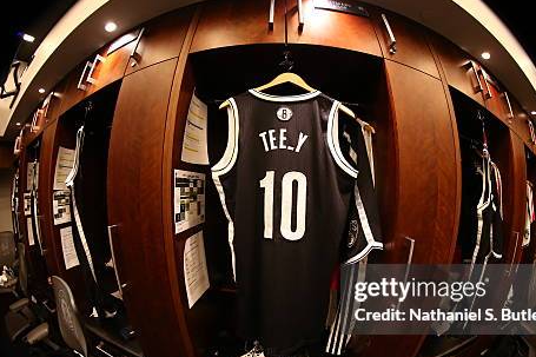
**How long is it, the paper document at pixel (194, 268) in inches? Number only.**
10.5

**How long is it, the clothes hanger at pixel (292, 81) in inches? Number only.**
19.0

**Kindly provide the distance between the clothes hanger at pixel (292, 81) and the paper document at pixel (194, 268). In inches, please. Number only.**
28.9

